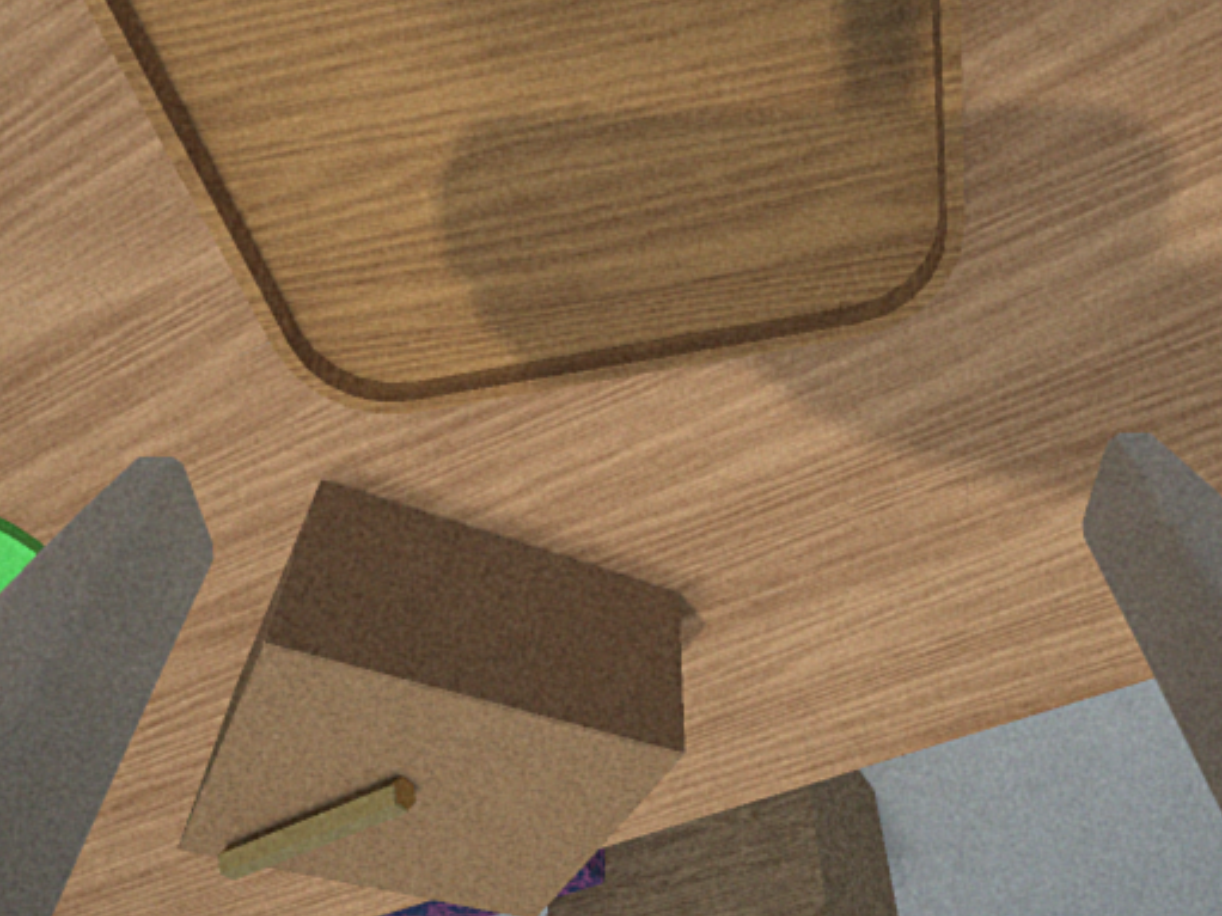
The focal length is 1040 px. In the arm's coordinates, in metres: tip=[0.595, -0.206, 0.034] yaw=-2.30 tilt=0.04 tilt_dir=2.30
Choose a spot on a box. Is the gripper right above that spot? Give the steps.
Box: pixel (445, 704)
Going straight down, the gripper lands at: (646, 86)
Gap right in the picture ≈ -0.053 m
Gap up in the picture ≈ -0.137 m
Picture right, in the arm's axes = (cos(yaw), sin(yaw)) = (cos(-2.30), sin(-2.30)) = (-0.666, -0.746)
Picture up, in the arm's axes = (-sin(yaw), cos(yaw)) = (0.746, -0.666)
Move = gap right × picture right + gap up × picture up = -0.053 × (-0.666, -0.746) + (-0.137) × (0.746, -0.666) = (-0.067, 0.131) m
New position = tip + move = (0.595, -0.206) + (-0.067, 0.131) = (0.528, -0.075) m
Length of the move = √((-0.067)² + 0.131²) = 0.147 m
Lined up (within 0.02 m)? 0.147 ≥ 0.02, so no
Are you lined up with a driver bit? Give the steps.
Driver bit: pixel (316, 828)
Going straight down, the gripper lands at: (646, 86)
Gap right in the picture ≈ -0.093 m
Gap up in the picture ≈ -0.181 m
Picture right, in the arm's axes = (cos(yaw), sin(yaw)) = (cos(-2.30), sin(-2.30)) = (-0.666, -0.746)
Picture up, in the arm's axes = (-sin(yaw), cos(yaw)) = (0.746, -0.666)
Move = gap right × picture right + gap up × picture up = -0.093 × (-0.666, -0.746) + (-0.181) × (0.746, -0.666) = (-0.073, 0.190) m
New position = tip + move = (0.595, -0.206) + (-0.073, 0.190) = (0.522, -0.016) m
Length of the move = √((-0.073)² + 0.190²) = 0.204 m
Lined up (within 0.02 m)? 0.204 ≥ 0.02, so no
